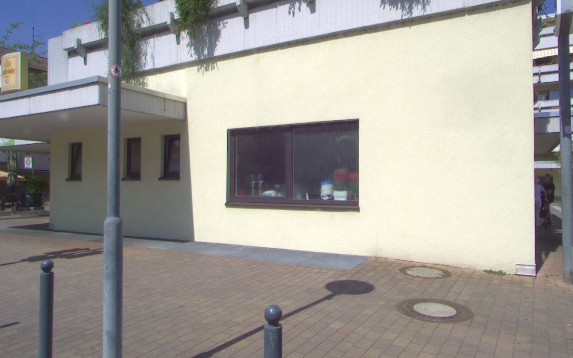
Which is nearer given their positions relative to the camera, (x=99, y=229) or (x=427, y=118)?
(x=427, y=118)

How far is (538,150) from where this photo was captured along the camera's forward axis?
17.9ft

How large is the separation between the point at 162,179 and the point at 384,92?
17.9 feet

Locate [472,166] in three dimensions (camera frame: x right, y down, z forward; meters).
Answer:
(2.86, -0.19, 5.90)

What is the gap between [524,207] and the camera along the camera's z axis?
5.52 m

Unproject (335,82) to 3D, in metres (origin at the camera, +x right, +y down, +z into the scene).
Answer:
(0.89, -1.68, 7.05)

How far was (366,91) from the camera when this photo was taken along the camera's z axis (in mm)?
6747

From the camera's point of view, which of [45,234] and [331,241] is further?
[45,234]

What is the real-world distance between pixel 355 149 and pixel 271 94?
6.71 ft

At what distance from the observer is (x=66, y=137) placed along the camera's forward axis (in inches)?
443

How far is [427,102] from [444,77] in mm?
445

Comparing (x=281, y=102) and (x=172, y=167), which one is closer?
(x=281, y=102)

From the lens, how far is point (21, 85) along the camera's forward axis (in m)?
8.63

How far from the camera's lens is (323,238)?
23.4ft

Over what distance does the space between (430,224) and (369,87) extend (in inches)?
96.7

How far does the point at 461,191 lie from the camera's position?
19.6ft

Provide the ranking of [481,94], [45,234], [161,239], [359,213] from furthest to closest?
1. [45,234]
2. [161,239]
3. [359,213]
4. [481,94]

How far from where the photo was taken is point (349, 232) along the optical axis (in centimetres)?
688

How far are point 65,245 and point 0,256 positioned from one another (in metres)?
1.29

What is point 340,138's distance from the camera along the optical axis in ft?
23.5

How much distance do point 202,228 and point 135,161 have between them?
2.81 metres

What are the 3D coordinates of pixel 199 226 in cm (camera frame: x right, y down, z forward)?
(-188, 99, 868)

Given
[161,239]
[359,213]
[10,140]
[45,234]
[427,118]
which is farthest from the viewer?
[10,140]
